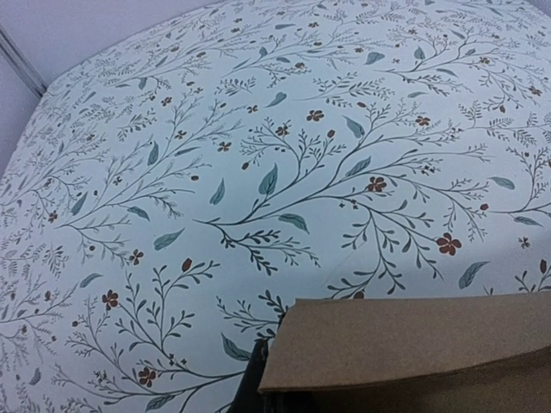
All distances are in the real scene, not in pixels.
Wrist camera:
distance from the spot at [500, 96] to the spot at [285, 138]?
approximately 24.6 centimetres
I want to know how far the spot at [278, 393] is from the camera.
approximately 6.2 centimetres
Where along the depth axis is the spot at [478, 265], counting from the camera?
approximately 17.2 centimetres
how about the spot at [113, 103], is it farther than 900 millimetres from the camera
nope
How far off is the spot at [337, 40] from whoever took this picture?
approximately 33.9 centimetres
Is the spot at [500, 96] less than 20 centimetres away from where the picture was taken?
nope
